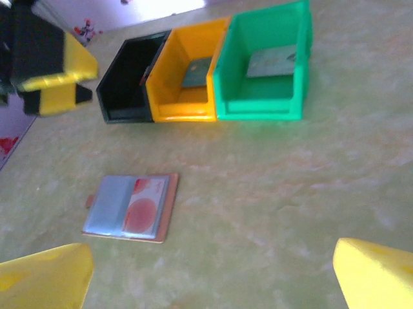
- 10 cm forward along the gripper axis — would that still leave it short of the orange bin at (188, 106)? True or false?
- True.
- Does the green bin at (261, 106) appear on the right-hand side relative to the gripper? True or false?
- True.
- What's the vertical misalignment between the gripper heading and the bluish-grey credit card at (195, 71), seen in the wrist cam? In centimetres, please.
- Up by 1.5 cm.
